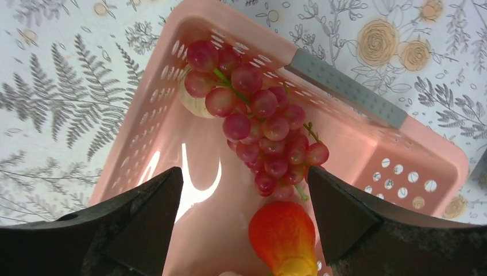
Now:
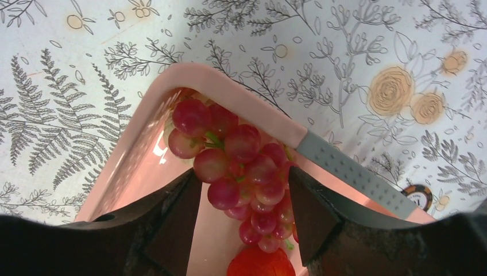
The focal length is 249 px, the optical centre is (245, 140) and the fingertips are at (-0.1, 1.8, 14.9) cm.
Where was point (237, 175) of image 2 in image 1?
[245, 113]
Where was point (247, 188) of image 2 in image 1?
[256, 127]
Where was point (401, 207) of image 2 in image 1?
[392, 115]
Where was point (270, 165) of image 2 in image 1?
[273, 98]
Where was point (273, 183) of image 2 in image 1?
[278, 117]
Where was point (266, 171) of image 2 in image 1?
[269, 101]
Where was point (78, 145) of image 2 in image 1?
[107, 117]
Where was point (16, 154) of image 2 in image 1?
[57, 130]
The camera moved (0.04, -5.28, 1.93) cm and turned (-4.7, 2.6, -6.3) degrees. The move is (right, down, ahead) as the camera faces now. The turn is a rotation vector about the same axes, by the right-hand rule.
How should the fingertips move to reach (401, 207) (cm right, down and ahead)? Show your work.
Same point in image 1: (392, 115)
Lens distortion: small
Corrected for the turn = (392, 115) rotated by (4.7, -2.6, 6.3) degrees = (381, 111)
Parallax in y = 111 − 207 = -96 px
Pixels from centre = 111 − 140 = -29 px
Depth = (focal length × move down − pixels from centre × move ahead) / parallax = (249 × (-5.28) − (-29) × 1.93) / (-96) = (-1314.72 − (-55.97)) / (-96) = -1258.75 / (-96) = 13.1 cm
Right of the camera = (x − centre x) × depth / focal length = (401 − 245) × 13.1 / 249 = 8.2 cm
Down from the camera = (y − centre y) × depth / focal length = (207 − 140) × 13.1 / 249 = 3.5 cm
From the fingertips = (right, down, depth) − fingertips = (8.2, 3.5, 13.1) − (-0.1, 1.8, 14.9) = (8.3, 1.7, -1.8) cm
Between the fingers? no
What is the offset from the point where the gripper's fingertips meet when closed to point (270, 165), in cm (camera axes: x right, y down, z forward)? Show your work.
Same point in image 1: (273, 98)
Lens distortion: small
Corrected for the turn = (273, 98) rotated by (4.7, -2.6, 6.3) degrees = (268, 80)
Parallax in y = 80 − 165 = -85 px
Pixels from centre = 80 − 140 = -60 px
Depth = (focal length × move down − pixels from centre × move ahead) / parallax = (249 × (-5.28) − (-60) × 1.93) / (-85) = (-1314.72 − (-115.8)) / (-85) = -1198.92 / (-85) = 14.1 cm
Right of the camera = (x − centre x) × depth / focal length = (270 − 245) × 14.1 / 249 = 1.4 cm
Down from the camera = (y − centre y) × depth / focal length = (165 − 140) × 14.1 / 249 = 1.4 cm
From the fingertips = (right, down, depth) − fingertips = (1.4, 1.4, 14.1) − (-0.1, 1.8, 14.9) = (1.5, -0.4, -0.8) cm
Between the fingers? yes
